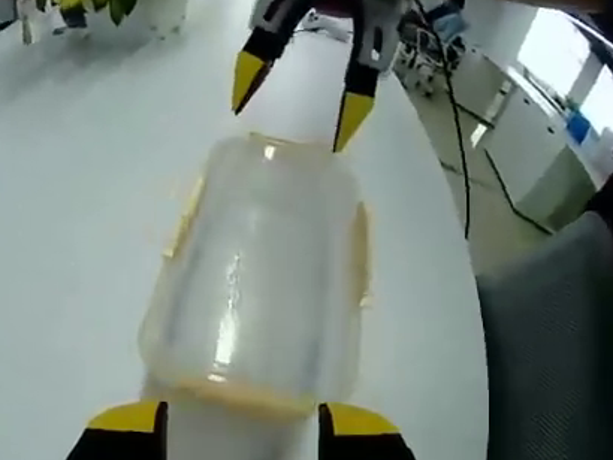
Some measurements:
how far is the spot at pixel column 111, row 193 from the spot at pixel column 437, row 173 in real life -> 0.412 metres.
When you look at this picture and think about how far things are from the camera, which would you say is nearer, the spot at pixel column 410, row 280 or the spot at pixel column 437, row 173? -> The spot at pixel column 410, row 280.
Looking at this photo, what's the depth of the spot at pixel column 474, row 176? -> 2.233 metres.
the spot at pixel column 434, row 172 vs the spot at pixel column 105, row 393, which is further away -> The spot at pixel column 434, row 172.
Quick one: depth of the spot at pixel column 186, row 450? -> 0.151 metres.
In this picture, how far from the camera is the spot at pixel column 111, row 193? -> 0.248 metres.
